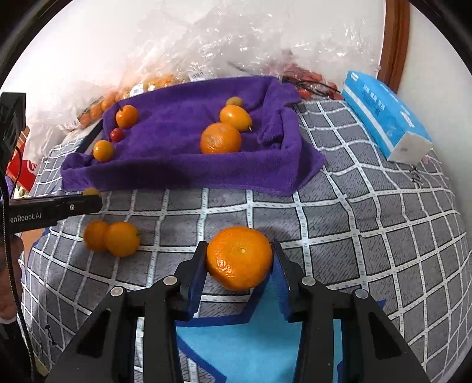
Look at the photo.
Operator: narrower than 0.05m, the tangerine? Return a boolean.
Robot: true
Operator: Estimate the camera's range to the tangerine. (Unit: m) Round it.
Robot: 0.10
